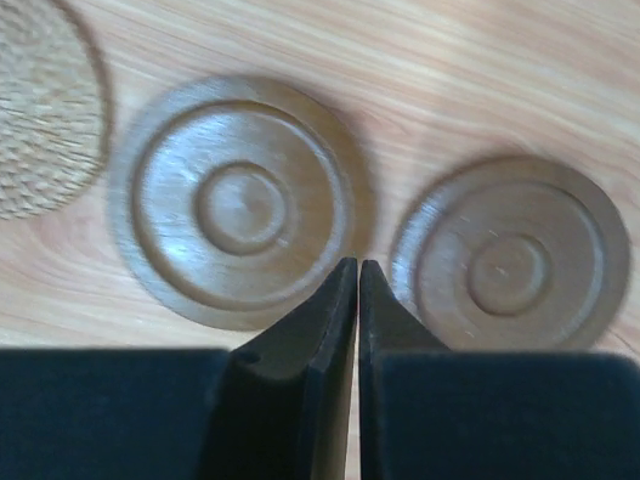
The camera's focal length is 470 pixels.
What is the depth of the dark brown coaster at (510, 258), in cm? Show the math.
Physical size ≈ 10.8 cm
Opposite edges: (392, 253), (629, 253)
Size in pixels = 629 − 392 = 237 px
Distance = focal length × physical size ÷ size in pixels = 470 × 10.8 ÷ 237 = 21.4 cm
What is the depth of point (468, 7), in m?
0.19
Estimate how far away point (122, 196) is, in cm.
19.6
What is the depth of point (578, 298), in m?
0.22
